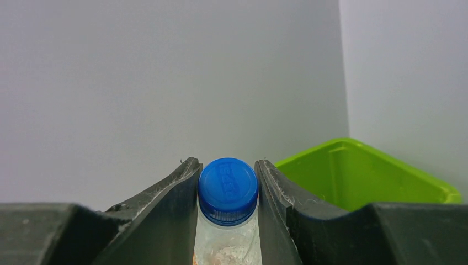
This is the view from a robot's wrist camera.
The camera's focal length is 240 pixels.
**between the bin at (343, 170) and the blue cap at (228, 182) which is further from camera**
It's the bin.

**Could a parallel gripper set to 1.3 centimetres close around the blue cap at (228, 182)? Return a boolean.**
False

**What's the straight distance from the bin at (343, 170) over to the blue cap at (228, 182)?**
Roughly 24.0 inches.

